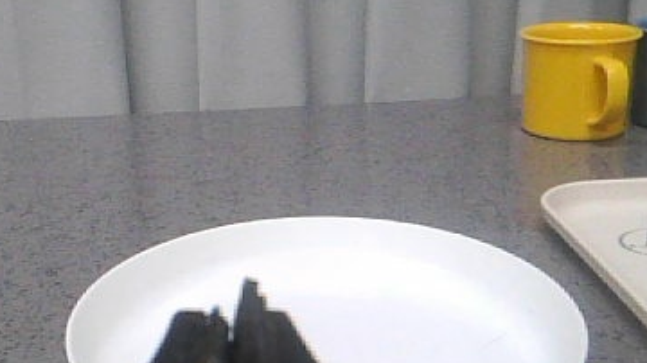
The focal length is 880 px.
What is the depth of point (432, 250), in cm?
39.2
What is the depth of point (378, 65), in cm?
71.1
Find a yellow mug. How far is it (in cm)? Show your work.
Pixel: (579, 60)
Opposite edges: (525, 80), (629, 80)
Span in the image = 629 − 525 = 104 px
Actual span ≈ 6.8 cm
Depth = focal length × actual span ÷ span in the image = 880 × 6.8 ÷ 104 = 57.5 cm
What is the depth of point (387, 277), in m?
0.39
